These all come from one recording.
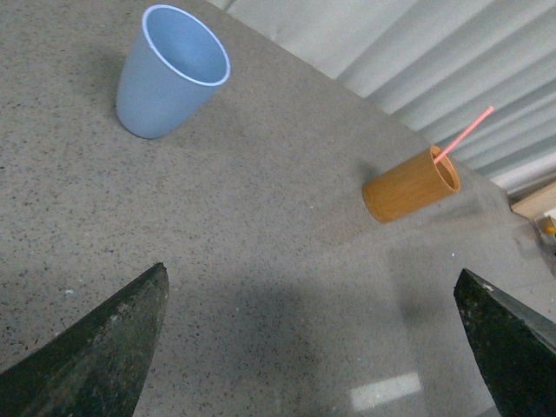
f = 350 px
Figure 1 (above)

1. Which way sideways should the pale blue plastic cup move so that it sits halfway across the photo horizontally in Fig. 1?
Right
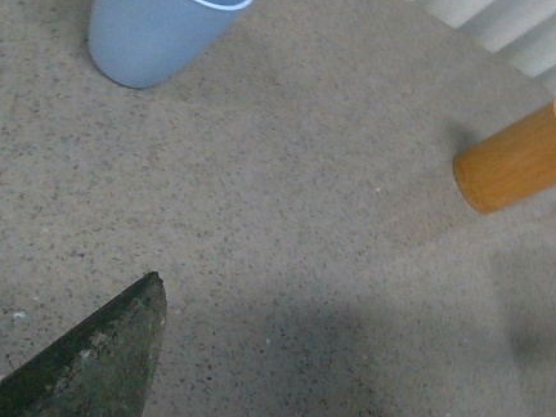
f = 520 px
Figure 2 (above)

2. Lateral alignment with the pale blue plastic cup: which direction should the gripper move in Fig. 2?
Left
